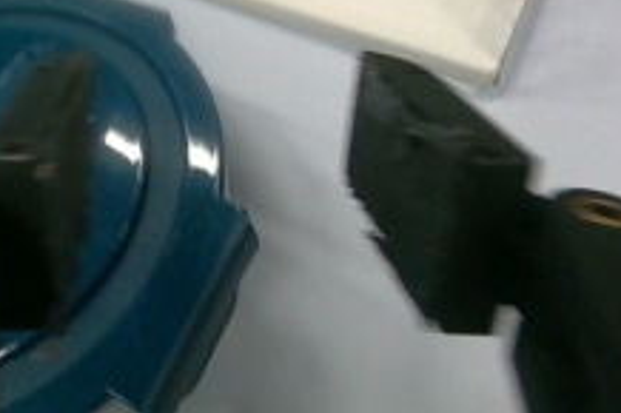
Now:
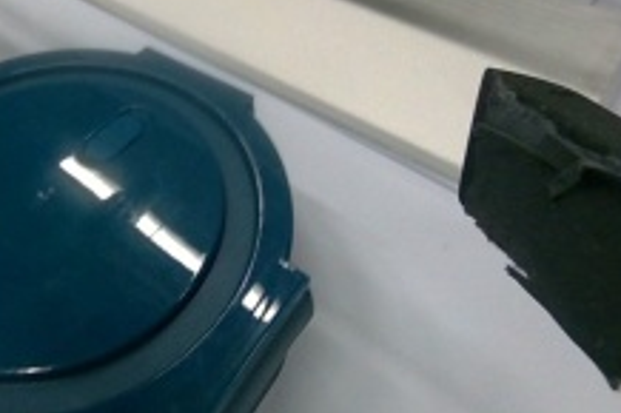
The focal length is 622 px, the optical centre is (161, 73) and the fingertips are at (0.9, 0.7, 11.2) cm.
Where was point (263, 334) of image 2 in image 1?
[209, 274]
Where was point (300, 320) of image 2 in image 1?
[245, 254]
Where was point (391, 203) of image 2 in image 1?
[340, 97]
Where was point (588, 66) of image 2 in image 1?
out of view
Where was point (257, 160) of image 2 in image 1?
[179, 87]
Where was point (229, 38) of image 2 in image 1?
out of view
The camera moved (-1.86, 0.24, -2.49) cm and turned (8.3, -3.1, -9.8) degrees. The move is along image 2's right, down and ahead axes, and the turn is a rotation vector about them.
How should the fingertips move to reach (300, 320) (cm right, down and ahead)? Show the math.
In image 1: (245, 254)
Lens distortion: small
Without the rotation = (245, 254) rotated by (-8.3, 3.1, 9.8) degrees = (243, 374)
Shift in x = 243 - 300 = -57 px
Pixels from centre = 243 - 161 = 82 px
Depth = (focal length × move right - pixels from centre × move ahead) / shift = (622 × (-1.86) - 82 × (-2.49)) / (-57) = (-1156.92 - (-204.18)) / (-57) = -952.74 / (-57) = 16.7 cm
Right of the camera = (x - centre x) × depth / focal length = (300 - 161) × 16.7 / 622 = 3.7 cm
Down from the camera = (y - centre y) × depth / focal length = (320 - 73) × 16.7 / 622 = 6.6 cm
Offset = (right, down, depth) - fingertips = (3.7, 6.6, 16.7) - (0.9, 0.7, 11.2) = (2.8, 5.9, 5.5) cm
Between the fingers? no
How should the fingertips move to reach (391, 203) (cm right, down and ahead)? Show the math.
In image 1: (340, 97)
Lens distortion: small
Without the rotation = (340, 97) rotated by (-8.3, 3.1, 9.8) degrees = (366, 224)
Shift in x = 366 - 391 = -25 px
Pixels from centre = 366 - 161 = 205 px
Depth = (focal length × move right - pixels from centre × move ahead) / shift = (622 × (-1.86) - 205 × (-2.49)) / (-25) = (-1156.92 - (-510.45)) / (-25) = -646.47 / (-25) = 25.9 cm
Right of the camera = (x - centre x) × depth / focal length = (391 - 161) × 25.9 / 622 = 9.6 cm
Down from the camera = (y - centre y) × depth / focal length = (203 - 73) × 25.9 / 622 = 5.4 cm
Offset = (right, down, depth) - fingertips = (9.6, 5.4, 25.9) - (0.9, 0.7, 11.2) = (8.7, 4.7, 14.7) cm
Between the fingers? no
